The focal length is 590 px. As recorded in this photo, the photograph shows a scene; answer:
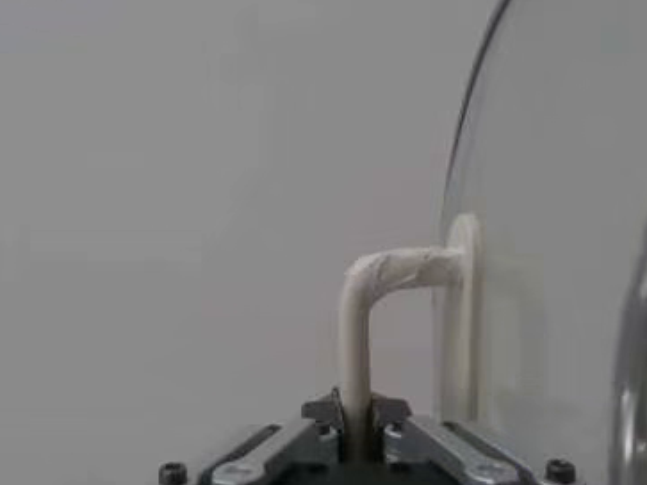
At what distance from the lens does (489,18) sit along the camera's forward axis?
542 mm

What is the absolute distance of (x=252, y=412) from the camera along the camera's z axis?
0.513m

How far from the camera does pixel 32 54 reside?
1.821 ft

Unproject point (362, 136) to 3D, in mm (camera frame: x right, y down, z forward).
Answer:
(36, -96, 541)

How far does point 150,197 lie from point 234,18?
18.6cm

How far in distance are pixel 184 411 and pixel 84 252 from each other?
0.555ft

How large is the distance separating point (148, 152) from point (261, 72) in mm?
128

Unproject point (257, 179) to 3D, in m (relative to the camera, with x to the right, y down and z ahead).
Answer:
(-0.060, -0.057, 0.540)

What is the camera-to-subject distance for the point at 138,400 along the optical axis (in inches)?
20.17

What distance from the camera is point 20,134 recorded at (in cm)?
54.5

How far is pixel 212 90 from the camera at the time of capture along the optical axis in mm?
551

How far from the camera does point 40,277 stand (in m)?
0.526

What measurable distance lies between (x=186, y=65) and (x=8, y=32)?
17.4 centimetres

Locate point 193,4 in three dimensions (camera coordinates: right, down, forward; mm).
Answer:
(-123, -224, 561)

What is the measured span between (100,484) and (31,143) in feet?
1.033

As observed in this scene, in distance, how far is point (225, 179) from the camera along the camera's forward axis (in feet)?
1.774

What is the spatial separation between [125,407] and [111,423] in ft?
0.061

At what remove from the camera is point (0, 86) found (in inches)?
21.71
